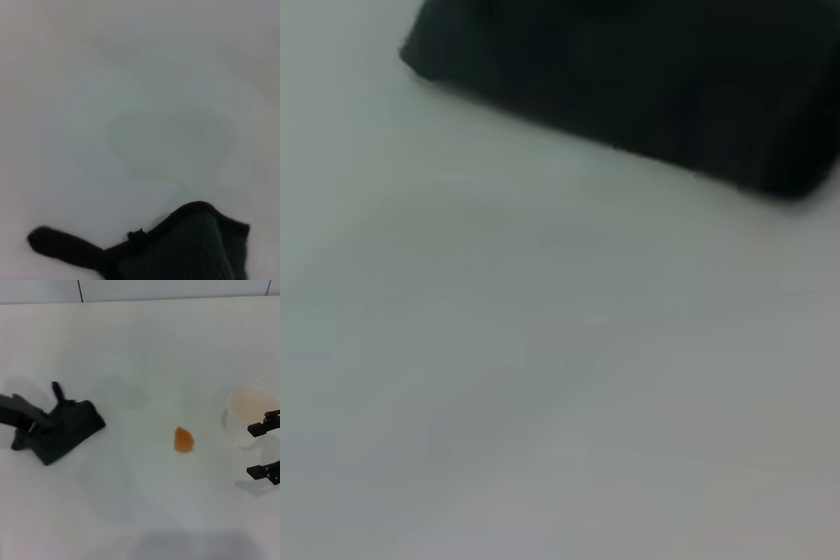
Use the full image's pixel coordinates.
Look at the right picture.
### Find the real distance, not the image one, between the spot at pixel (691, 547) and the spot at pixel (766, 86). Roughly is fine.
Roughly 0.13 m.

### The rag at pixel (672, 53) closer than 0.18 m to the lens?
no

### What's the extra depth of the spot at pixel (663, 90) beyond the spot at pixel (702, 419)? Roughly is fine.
I'd say 0.06 m.

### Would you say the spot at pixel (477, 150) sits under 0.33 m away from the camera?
no

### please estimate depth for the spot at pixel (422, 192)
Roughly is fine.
0.42 m from the camera.

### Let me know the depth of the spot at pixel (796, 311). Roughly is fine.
About 0.39 m from the camera.

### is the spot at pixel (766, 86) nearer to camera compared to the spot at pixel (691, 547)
no

